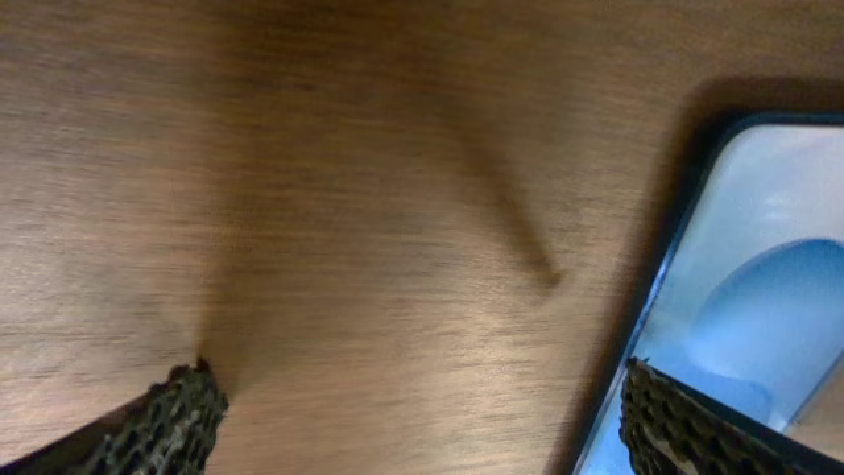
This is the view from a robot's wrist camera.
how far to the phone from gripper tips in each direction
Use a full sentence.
For the tool tip to get to the phone, move it 3.3 inches right, 0.1 inches up and 0.8 inches forward.
